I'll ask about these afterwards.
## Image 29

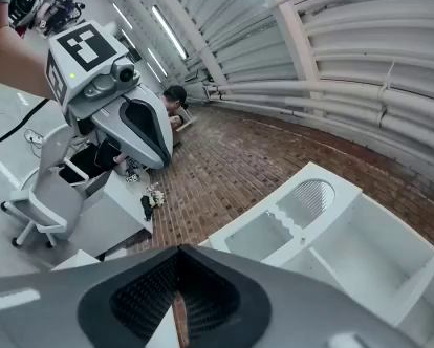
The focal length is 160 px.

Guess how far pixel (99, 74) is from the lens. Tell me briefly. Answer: Roughly 0.12 m from the viewpoint.
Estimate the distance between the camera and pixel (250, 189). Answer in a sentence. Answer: Its depth is about 1.37 m.
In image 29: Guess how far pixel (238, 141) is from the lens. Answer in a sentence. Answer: That's 1.96 m.
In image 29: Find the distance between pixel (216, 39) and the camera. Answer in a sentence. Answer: It's 2.21 m away.
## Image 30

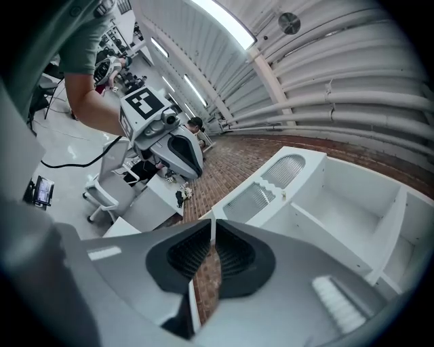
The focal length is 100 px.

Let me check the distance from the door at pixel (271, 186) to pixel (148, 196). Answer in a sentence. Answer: They're about 1.36 m apart.
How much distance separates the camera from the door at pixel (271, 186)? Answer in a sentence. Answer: The door at pixel (271, 186) sits about 0.50 m away.
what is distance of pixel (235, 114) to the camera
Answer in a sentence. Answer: Pixel (235, 114) sits about 2.77 m away.
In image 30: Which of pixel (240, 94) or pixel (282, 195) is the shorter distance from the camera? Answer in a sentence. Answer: Pixel (282, 195) is nearer the lens.
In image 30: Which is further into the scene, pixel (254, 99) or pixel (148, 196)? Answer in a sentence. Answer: The farther one is pixel (254, 99).
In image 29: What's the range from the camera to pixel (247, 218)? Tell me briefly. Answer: Maybe 0.80 m.
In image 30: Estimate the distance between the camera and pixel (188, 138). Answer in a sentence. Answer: I'd say 0.20 m.
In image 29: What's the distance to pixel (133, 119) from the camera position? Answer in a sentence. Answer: It's about 0.18 m away.
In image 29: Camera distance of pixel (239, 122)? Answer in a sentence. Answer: Pixel (239, 122) sits about 2.31 m away.
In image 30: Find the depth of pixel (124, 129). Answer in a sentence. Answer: It's roughly 0.15 m from the lens.
